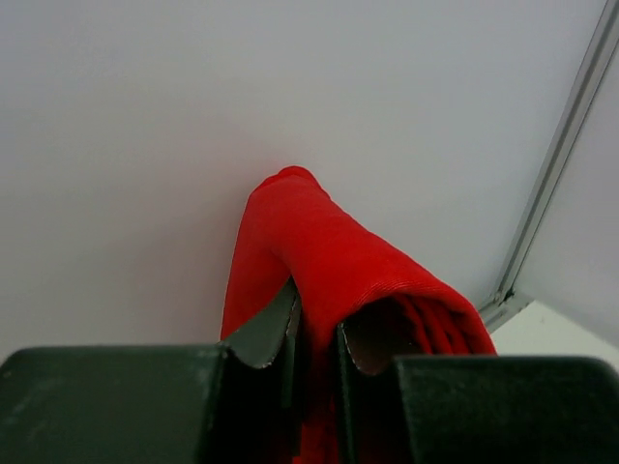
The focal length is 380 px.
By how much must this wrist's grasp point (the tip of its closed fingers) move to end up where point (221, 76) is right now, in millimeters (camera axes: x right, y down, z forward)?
(-62, -121, 97)

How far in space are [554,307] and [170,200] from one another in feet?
2.51

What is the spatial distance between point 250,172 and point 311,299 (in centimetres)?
20.2

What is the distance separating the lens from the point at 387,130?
36.7 centimetres

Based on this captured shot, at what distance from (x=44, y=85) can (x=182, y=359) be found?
0.725 ft

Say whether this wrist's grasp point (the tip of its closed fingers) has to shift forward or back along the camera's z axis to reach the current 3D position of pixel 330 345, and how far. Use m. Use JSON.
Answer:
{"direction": "back", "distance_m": 0.050}

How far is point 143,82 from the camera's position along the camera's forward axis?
22.0cm

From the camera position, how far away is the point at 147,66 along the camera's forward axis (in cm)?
21.7

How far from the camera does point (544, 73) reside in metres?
0.50

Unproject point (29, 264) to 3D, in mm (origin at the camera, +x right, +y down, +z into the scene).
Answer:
(-174, 19, 228)

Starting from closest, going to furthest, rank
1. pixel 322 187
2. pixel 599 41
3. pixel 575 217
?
pixel 322 187, pixel 599 41, pixel 575 217

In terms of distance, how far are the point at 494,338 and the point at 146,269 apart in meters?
0.61

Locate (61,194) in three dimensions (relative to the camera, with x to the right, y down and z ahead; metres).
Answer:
(-0.150, -0.022, 0.221)

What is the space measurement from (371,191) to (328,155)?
3.23 inches

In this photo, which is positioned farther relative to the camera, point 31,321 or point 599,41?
point 599,41

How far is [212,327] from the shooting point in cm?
34.7

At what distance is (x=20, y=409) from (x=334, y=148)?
0.32m

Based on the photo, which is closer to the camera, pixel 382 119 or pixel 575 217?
pixel 382 119

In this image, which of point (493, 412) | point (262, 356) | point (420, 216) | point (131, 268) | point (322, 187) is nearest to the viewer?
point (493, 412)

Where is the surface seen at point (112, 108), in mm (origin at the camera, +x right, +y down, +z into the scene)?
(-117, -72, 216)

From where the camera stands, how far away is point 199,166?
0.873 ft

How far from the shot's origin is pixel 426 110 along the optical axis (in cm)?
38.9

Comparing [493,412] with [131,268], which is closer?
[493,412]

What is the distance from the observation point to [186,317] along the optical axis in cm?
32.3

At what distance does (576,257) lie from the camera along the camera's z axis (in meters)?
0.68

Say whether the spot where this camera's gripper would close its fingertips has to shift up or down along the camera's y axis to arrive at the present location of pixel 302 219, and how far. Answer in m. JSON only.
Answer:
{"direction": "up", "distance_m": 0.025}

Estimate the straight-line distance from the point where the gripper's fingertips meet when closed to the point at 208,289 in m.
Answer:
0.20
